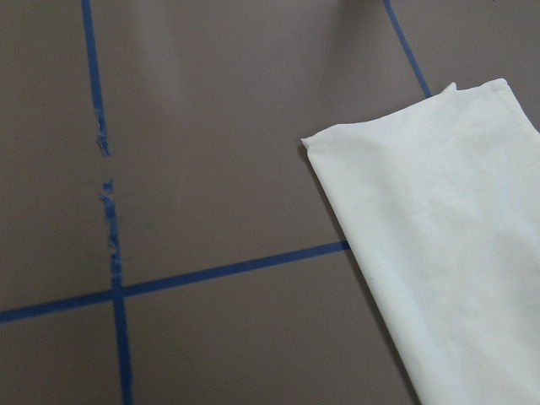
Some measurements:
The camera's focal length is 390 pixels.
1. Taking depth into account, what's the distance between the spot at <401, 389> and the spot at <512, 56>?
0.489 m
2. Work out whether the spot at <164, 331> or the spot at <435, 159> is the more distant one.
the spot at <435, 159>
3. Which one's nearer, the spot at <401, 389> or the spot at <512, 56>?
the spot at <401, 389>
4. How far is the spot at <435, 159> located from the spot at <14, 175>?
0.453 m
5. Depth of the spot at <464, 205> from the viewer?
0.448 m
6. Report the depth value at the spot at <14, 175>.
0.377 m
